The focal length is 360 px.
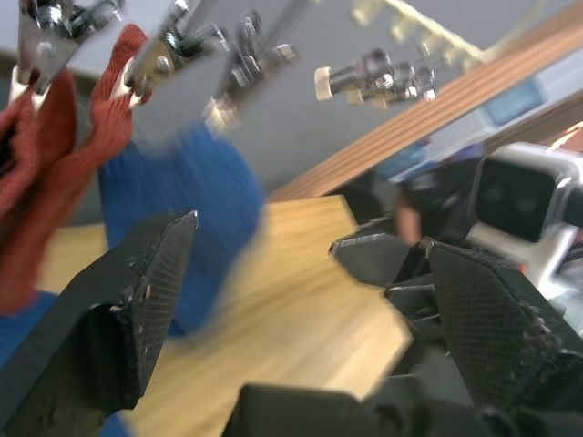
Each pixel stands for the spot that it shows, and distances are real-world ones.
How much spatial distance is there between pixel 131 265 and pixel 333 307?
46.2cm

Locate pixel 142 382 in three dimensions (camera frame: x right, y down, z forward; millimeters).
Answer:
(-28, 31, 71)

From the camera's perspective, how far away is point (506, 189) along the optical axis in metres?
0.169

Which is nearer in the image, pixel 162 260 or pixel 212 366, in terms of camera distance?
pixel 162 260

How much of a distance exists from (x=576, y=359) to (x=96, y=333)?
81mm

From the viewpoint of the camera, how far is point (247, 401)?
0.047m

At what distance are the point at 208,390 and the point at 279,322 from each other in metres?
0.121

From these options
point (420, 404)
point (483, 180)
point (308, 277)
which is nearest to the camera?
point (420, 404)

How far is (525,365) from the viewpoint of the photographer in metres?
0.066

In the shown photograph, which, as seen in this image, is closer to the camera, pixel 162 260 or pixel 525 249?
pixel 162 260

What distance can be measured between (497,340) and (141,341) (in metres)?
0.070

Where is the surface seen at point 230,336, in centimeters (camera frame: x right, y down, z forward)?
(-5.8, 11.9, 38.4)

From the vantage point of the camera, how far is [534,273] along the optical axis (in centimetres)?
17.9

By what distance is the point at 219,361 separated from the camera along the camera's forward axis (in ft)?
1.183

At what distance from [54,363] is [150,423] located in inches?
11.32

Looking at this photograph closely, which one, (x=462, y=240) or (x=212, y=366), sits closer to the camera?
(x=462, y=240)

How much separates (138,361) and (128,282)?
15 millimetres

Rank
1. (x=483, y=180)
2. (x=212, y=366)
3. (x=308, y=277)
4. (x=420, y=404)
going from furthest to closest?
1. (x=308, y=277)
2. (x=212, y=366)
3. (x=483, y=180)
4. (x=420, y=404)

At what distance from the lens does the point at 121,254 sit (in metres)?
0.071

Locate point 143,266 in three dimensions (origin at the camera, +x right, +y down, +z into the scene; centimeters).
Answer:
(-2.7, 0.8, 6.8)

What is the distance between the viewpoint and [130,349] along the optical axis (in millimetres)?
65

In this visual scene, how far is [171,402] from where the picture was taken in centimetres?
31.1

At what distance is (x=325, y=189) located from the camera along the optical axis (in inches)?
25.72
